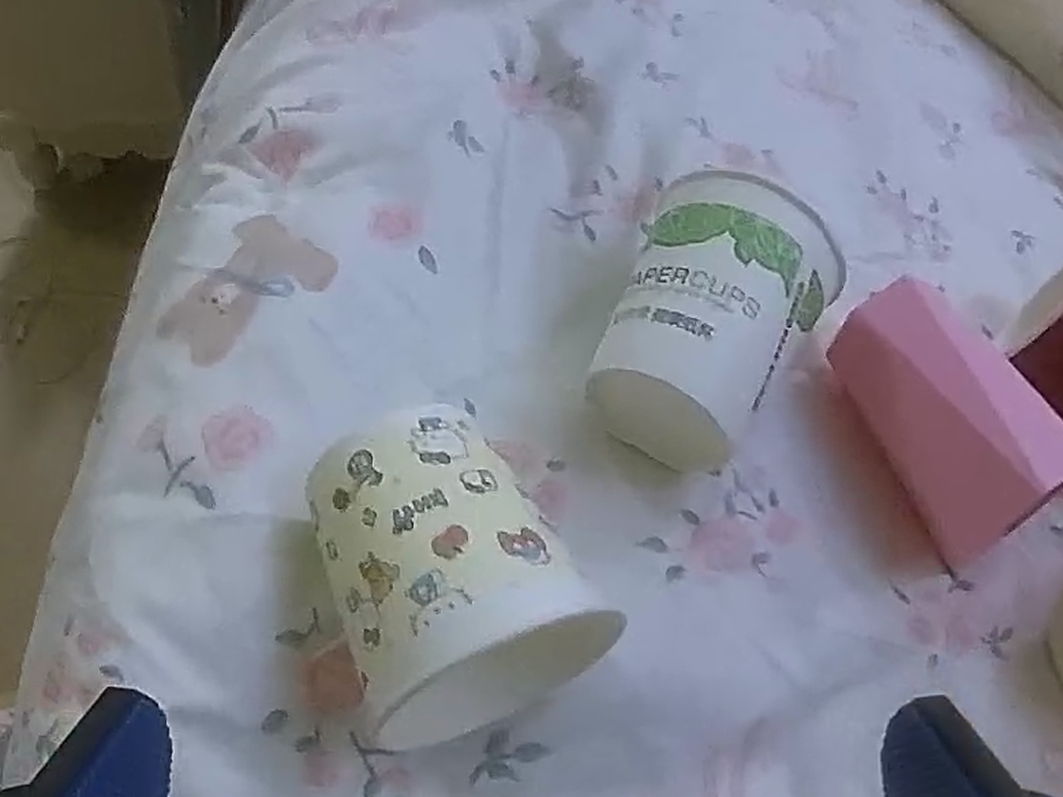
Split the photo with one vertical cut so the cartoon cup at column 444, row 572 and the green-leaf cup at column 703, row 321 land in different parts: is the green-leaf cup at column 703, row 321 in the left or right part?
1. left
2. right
2.
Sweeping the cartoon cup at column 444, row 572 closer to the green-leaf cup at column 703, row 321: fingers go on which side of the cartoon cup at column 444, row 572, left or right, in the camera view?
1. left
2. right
1.
